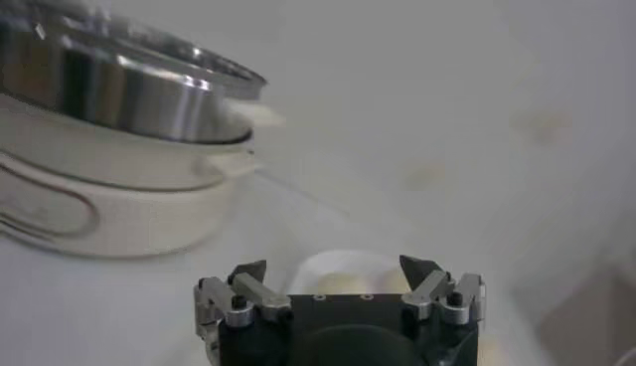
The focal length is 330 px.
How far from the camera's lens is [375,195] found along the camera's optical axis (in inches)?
27.73

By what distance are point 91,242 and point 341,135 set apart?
484mm

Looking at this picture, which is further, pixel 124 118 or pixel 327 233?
pixel 327 233

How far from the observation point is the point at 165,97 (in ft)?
0.950

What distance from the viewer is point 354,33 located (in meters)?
0.649

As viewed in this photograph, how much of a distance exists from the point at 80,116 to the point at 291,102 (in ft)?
1.526

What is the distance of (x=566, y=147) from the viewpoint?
0.609m

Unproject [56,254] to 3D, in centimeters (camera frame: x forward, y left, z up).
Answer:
(32.5, 26.6, -6.5)

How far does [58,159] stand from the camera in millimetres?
287

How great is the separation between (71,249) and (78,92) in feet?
0.537

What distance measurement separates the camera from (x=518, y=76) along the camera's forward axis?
0.600 meters

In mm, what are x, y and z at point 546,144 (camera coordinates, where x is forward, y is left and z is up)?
(615, -428, 84)

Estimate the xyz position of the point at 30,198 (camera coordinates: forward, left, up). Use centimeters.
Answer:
(30.2, 27.1, -0.9)

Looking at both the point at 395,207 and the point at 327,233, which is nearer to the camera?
the point at 327,233

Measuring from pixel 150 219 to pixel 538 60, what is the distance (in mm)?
677

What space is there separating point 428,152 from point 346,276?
327 millimetres

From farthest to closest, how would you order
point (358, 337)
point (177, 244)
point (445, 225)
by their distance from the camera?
point (445, 225) → point (177, 244) → point (358, 337)

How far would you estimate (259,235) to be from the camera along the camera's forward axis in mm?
517

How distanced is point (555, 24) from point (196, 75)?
62.0 centimetres

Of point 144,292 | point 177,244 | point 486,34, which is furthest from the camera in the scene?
point 486,34

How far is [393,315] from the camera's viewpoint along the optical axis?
5.88 inches

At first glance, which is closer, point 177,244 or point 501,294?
point 177,244

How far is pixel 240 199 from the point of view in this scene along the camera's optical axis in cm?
59.8
